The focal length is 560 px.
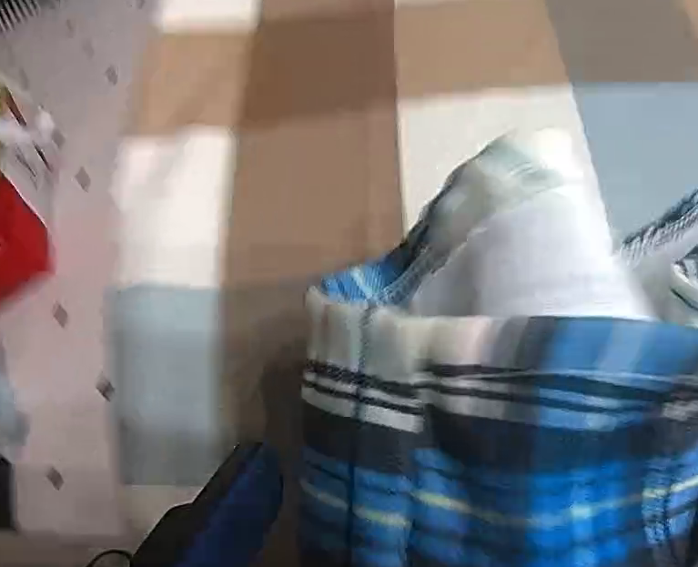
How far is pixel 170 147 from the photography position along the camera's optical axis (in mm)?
162

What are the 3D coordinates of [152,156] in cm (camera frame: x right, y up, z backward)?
(-6.2, 3.8, -16.2)

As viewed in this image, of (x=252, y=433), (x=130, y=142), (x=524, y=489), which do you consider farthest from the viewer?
(x=130, y=142)

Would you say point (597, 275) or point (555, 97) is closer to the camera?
point (597, 275)

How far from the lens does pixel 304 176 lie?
14.9 cm

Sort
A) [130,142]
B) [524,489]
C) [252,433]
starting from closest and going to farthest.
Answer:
1. [524,489]
2. [252,433]
3. [130,142]

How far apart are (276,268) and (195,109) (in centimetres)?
6.4

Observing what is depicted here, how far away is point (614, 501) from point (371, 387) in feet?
0.159

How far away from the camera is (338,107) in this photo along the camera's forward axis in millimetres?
156

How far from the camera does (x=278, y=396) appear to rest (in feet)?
0.420

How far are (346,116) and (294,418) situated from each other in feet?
0.271

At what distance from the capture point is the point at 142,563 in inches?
3.07

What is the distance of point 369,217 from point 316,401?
0.182ft

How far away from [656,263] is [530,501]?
0.208ft

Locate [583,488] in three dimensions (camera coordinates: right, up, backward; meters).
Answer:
(0.040, -0.037, -0.088)

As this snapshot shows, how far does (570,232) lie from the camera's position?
0.321ft

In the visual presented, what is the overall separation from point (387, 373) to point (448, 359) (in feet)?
0.036

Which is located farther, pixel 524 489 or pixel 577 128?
pixel 577 128

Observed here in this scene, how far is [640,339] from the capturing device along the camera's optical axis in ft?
0.280

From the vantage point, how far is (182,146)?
0.161 metres

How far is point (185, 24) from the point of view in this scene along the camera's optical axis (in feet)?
0.606

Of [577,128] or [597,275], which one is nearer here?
[597,275]

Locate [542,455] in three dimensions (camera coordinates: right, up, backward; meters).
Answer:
(0.032, -0.030, -0.089)
